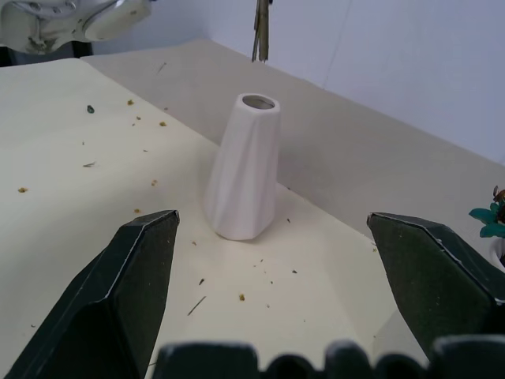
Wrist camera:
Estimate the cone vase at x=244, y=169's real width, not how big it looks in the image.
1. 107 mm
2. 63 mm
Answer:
2.
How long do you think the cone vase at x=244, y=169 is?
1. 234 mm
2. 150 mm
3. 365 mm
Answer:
2.
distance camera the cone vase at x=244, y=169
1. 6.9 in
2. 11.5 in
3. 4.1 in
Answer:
2.
